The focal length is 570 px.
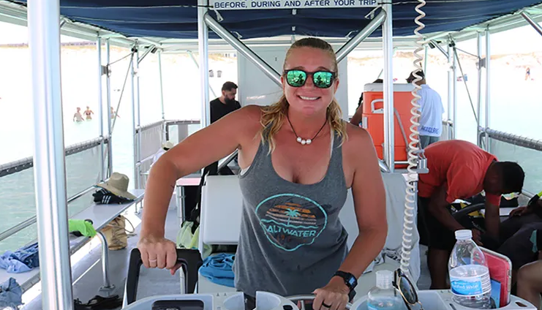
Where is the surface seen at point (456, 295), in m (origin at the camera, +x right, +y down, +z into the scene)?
(0.39, 0.29, 1.19)

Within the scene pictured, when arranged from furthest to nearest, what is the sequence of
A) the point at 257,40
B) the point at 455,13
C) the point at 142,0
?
the point at 257,40 → the point at 455,13 → the point at 142,0

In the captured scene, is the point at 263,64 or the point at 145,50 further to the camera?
the point at 145,50

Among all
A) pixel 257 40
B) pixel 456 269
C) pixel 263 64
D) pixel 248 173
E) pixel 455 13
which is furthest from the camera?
pixel 257 40

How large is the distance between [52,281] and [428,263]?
3.62 metres

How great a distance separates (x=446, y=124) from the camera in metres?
9.78

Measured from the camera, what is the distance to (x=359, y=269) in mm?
1702

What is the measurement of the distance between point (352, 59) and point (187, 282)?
1120cm

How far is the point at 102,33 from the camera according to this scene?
7502 mm

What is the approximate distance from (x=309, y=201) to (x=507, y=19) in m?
5.49

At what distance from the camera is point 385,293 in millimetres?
1200

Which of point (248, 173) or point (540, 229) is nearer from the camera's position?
point (248, 173)

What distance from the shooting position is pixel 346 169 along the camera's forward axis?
1.94 meters

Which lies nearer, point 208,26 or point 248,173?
point 248,173

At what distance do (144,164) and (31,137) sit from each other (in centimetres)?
815

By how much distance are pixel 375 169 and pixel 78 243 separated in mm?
3044

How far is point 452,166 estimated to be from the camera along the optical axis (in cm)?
388

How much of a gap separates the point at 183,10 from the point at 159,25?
5.07 feet

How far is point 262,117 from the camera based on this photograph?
78.2 inches

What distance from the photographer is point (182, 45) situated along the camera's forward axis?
9961 millimetres

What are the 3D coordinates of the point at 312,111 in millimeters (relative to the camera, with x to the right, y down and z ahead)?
(135, -140, 1843)

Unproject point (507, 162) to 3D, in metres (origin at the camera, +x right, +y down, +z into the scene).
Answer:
(1.60, 0.05, 3.79)

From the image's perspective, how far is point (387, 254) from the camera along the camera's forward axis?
3.53 metres
